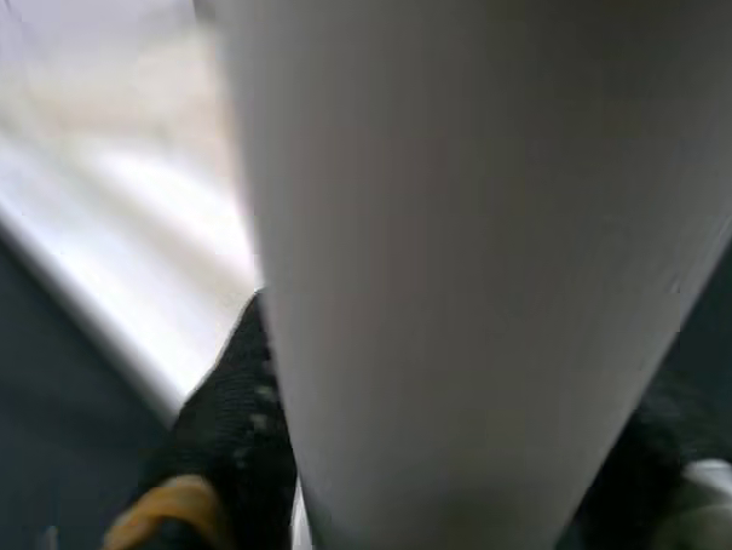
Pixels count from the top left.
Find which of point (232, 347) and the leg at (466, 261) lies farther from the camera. point (232, 347)
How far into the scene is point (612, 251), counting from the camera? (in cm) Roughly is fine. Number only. 5
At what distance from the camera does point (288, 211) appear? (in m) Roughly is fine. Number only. 0.05
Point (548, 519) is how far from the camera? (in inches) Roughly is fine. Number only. 2
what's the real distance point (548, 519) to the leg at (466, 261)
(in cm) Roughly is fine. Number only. 4
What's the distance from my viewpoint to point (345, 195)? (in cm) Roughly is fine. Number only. 5
